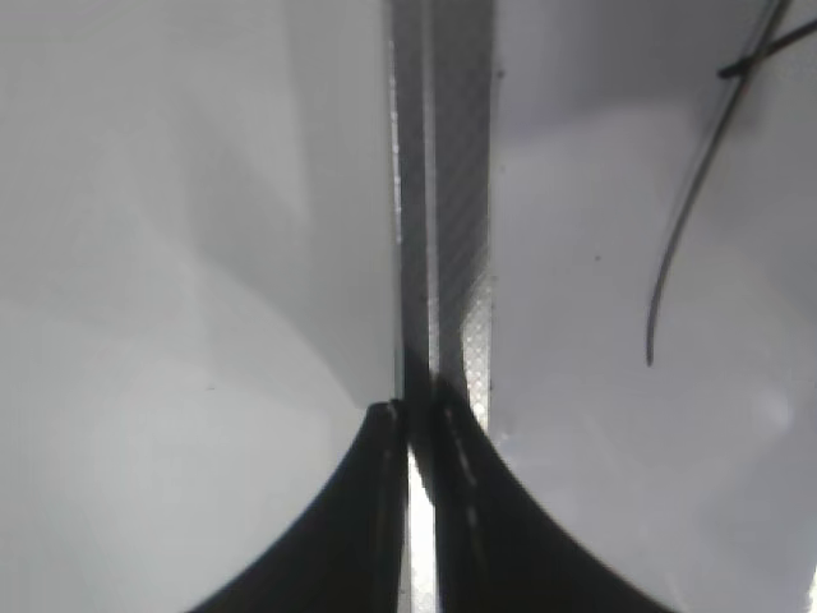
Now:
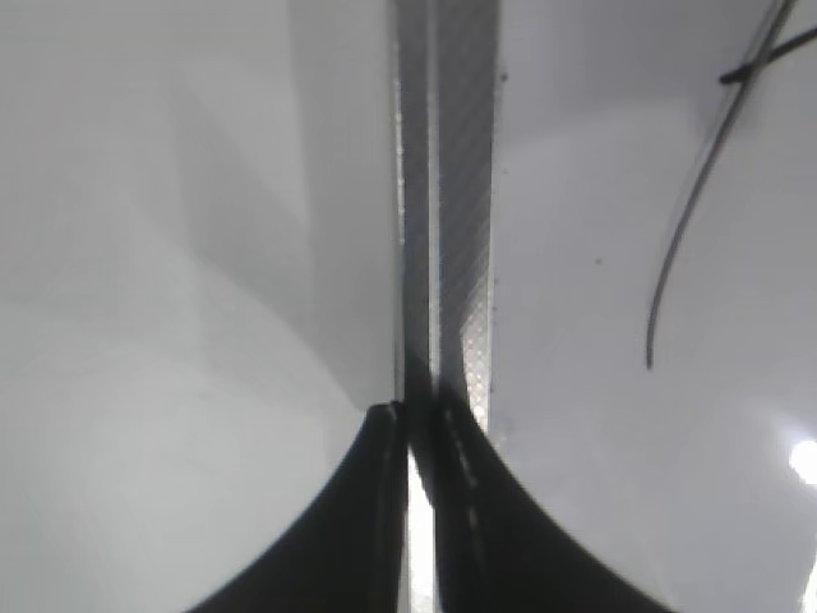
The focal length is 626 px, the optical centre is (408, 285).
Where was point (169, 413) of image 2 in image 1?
[174, 409]
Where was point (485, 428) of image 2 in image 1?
[485, 426]
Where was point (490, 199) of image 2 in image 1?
[488, 197]
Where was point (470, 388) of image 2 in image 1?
[469, 386]
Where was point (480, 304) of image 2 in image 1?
[479, 302]
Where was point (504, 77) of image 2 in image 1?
[501, 74]
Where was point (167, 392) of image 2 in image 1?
[172, 389]
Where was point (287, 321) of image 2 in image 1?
[289, 318]
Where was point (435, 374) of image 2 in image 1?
[435, 372]
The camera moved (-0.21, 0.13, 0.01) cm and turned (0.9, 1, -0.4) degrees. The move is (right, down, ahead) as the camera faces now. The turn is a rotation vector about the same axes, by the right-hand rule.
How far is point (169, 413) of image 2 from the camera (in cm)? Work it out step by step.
Match in image 1: (174, 409)
Lens distortion: small
With the camera's turn undone = (174, 409) rotated by (-0.9, -1, 0.4) degrees = (160, 418)
Disparity in x = 160 − 169 = -9 px, too small to triangulate
Depth by eye ≈ 13.3 cm
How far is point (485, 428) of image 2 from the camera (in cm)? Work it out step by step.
Match in image 1: (485, 426)
Lens distortion: small
With the camera's turn undone = (485, 426) rotated by (-0.9, -1, 0.4) degrees = (473, 437)
Disparity in x = 473 − 485 = -12 px
Pixels from centre = 473 − 408 = 65 px
Depth = (focal length × move right − pixels from centre × move ahead) ÷ disparity = (626 × (-0.21) − 65 × 0.01) ÷ (-12) = (-131.46 − 0.65) ÷ (-12) = -132.11 ÷ (-12) = 11.0 cm
